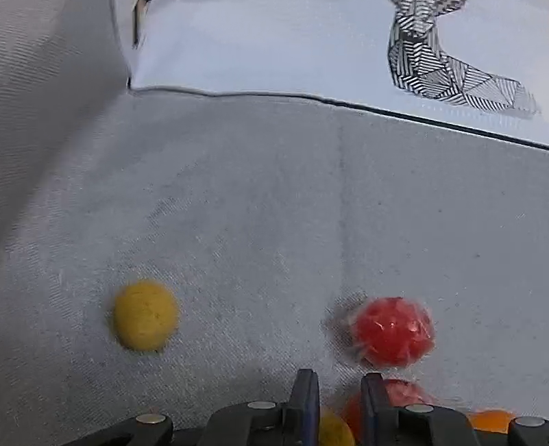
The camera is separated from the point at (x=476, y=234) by 26.3 centimetres.
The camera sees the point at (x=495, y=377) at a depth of 20.9 centimetres.
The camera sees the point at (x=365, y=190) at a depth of 27.0 centimetres.
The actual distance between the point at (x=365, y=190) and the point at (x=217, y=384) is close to 13.3 centimetres.
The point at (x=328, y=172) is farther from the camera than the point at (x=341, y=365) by 7.1 centimetres.
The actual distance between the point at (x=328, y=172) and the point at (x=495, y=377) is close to 13.7 centimetres.
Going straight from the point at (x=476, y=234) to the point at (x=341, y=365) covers 11.4 centimetres.
